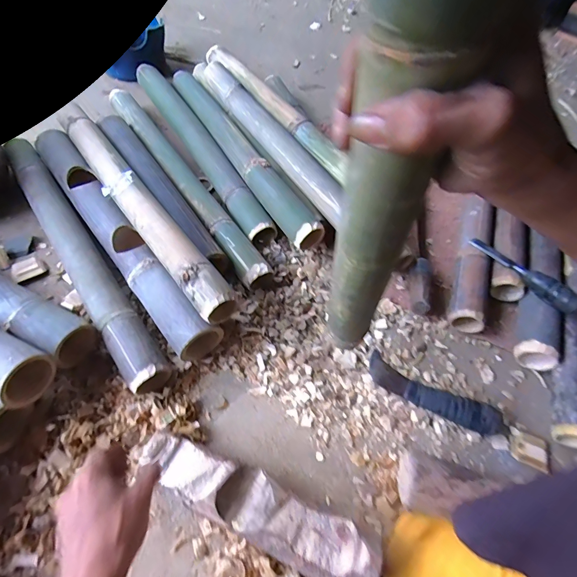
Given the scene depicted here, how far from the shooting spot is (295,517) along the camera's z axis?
1.371 feet

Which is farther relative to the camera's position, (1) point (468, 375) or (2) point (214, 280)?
(1) point (468, 375)

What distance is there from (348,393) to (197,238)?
35.2 cm

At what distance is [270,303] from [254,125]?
15.24 inches

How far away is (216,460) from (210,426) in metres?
0.078

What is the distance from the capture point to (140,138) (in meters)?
0.762

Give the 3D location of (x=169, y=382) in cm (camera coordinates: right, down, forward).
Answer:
(-18.0, 14.2, 53.8)

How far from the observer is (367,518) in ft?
1.559

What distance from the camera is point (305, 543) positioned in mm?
405

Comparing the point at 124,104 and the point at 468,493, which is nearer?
the point at 468,493

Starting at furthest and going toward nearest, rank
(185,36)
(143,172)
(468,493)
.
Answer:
(185,36), (143,172), (468,493)

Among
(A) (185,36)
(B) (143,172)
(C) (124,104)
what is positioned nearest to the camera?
(B) (143,172)

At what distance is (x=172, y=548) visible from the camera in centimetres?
44.5

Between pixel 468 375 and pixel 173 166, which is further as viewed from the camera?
pixel 173 166

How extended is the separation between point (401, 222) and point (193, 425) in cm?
41.9

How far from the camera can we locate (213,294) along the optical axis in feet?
1.596

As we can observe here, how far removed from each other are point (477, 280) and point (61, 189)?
2.554 ft

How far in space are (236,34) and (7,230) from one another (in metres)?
1.072

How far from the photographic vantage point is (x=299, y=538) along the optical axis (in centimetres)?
40.6

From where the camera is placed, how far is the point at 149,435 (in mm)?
501

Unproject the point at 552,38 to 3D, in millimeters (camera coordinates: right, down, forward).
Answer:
(926, -877, 1250)

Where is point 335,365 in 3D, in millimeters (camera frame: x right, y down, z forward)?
(76, 126, 583)

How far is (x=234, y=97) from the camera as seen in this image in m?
0.776
